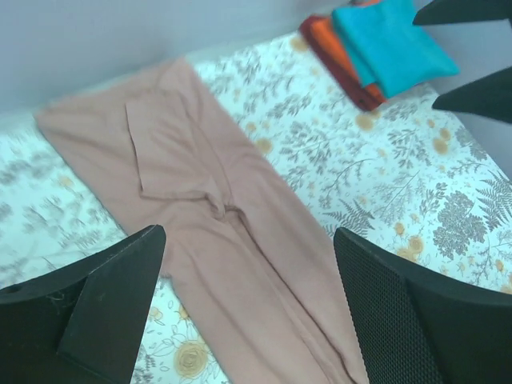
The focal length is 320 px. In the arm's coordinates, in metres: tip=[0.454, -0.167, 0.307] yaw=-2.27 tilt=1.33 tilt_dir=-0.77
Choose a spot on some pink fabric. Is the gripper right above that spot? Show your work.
Pink fabric: at (154, 144)
Going straight down, the gripper lands at: (187, 300)
Offset right in the image ≈ -0.068 m
Offset up in the image ≈ 0.210 m
Image right, in the arm's axes = (cos(yaw), sin(yaw)) = (cos(-2.27), sin(-2.27)) = (-0.644, -0.765)
Image up, in the arm's axes = (-sin(yaw), cos(yaw)) = (0.765, -0.644)
Move = offset right · image right + offset up · image up = -0.068 · (-0.644, -0.765) + 0.210 · (0.765, -0.644) = (0.204, -0.083) m
New position = tip + move = (0.454, -0.167) + (0.204, -0.083) = (0.658, -0.250) m
Distance to move = √(0.204² + (-0.083)²) = 0.220 m
Lined up (within 0.02 m)? 0.220 ≥ 0.02, so no
